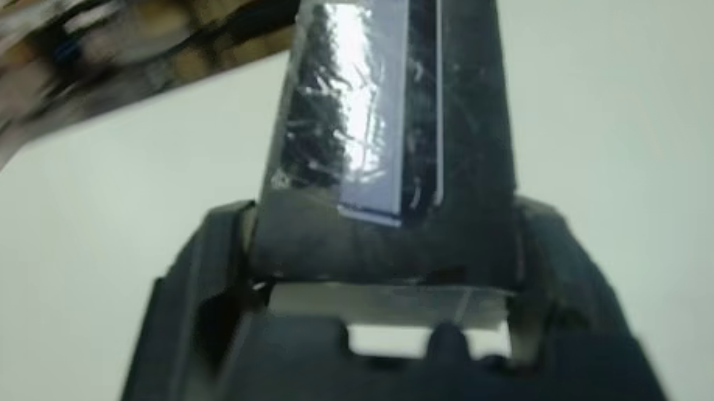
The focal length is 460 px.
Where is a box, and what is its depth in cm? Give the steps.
Location: (388, 185)
Edges: (281, 108), (508, 116)
Size in pixels = √((508 - 281)² + (116 - 108)²) = 227 px
Real size ≈ 5.1 cm
Distance from the camera = focal length · real size / size in pixels = 460 · 5.1 / 227 = 10.3 cm
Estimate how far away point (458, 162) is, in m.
0.098
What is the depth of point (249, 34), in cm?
239.9
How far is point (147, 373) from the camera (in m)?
0.064
